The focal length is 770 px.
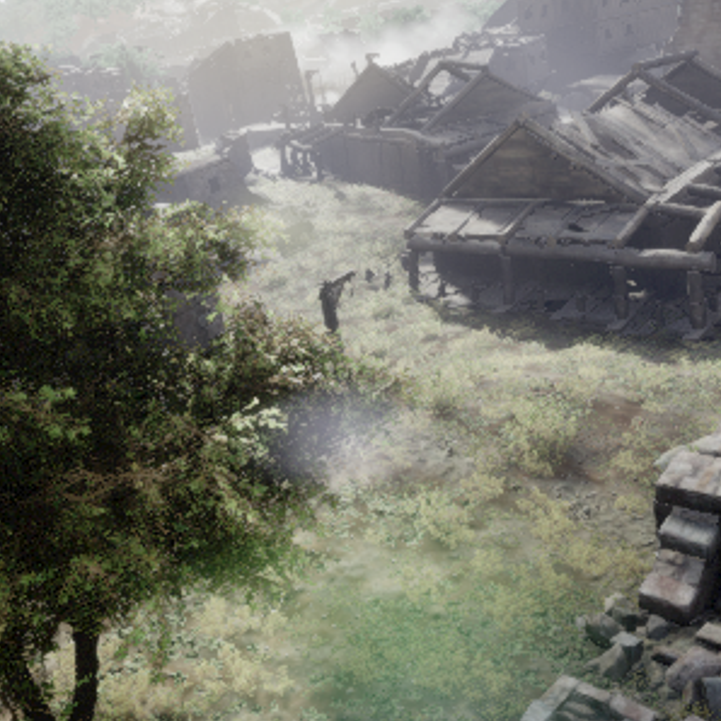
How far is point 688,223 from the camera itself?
92.2 ft

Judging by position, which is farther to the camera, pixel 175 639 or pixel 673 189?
pixel 673 189

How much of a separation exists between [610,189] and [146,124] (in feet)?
69.9

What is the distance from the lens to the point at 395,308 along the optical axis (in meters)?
30.0

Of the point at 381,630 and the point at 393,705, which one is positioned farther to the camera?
the point at 381,630

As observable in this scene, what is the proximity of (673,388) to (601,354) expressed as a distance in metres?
2.53

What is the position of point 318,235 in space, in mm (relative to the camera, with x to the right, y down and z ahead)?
(-2236, -6377, 38551)

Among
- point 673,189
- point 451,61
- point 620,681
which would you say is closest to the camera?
point 620,681

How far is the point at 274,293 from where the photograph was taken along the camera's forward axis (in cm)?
3243

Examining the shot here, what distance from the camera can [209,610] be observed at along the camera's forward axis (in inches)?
568

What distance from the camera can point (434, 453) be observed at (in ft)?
61.9

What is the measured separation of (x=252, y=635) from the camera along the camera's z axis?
1411 cm

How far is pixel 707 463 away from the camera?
15.1 metres

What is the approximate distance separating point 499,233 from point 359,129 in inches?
885

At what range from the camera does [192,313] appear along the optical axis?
23.7m

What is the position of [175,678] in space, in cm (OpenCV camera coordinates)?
(-316, 531, 1320)

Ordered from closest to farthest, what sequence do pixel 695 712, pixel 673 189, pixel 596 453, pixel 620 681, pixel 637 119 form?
1. pixel 695 712
2. pixel 620 681
3. pixel 596 453
4. pixel 673 189
5. pixel 637 119

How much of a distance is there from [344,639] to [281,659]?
45.5 inches

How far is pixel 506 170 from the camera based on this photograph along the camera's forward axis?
97.4 ft

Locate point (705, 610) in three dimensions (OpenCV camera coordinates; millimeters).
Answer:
(5799, 4194, 13862)

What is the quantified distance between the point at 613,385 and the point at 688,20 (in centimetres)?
4319

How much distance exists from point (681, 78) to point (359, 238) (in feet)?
56.4
